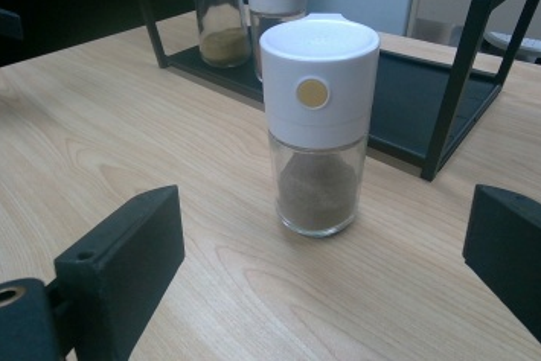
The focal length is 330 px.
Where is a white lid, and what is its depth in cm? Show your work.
Location: (319, 47)
Opposite edges: (264, 81), (374, 81)
Span in the image = 374 - 264 = 110 px
Real span: about 5.7 cm
Distance from the camera = focal length * real span / span in the image = 330 * 5.7 / 110 = 17.1 cm
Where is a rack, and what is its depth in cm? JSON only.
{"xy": [433, 96], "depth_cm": 38.4}
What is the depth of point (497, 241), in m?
0.09
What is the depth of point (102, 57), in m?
0.54
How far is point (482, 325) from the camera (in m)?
0.19
